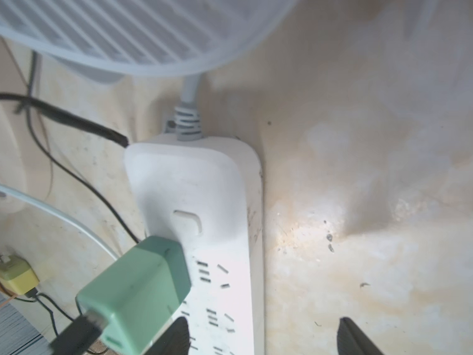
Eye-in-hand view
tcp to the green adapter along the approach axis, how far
7mm.
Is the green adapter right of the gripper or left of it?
Left.
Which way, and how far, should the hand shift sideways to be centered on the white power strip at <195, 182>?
Left: 33mm.
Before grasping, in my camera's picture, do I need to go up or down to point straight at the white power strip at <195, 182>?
Up.
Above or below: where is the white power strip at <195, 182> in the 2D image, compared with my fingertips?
Above.
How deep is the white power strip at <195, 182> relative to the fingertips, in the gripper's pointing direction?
28mm.
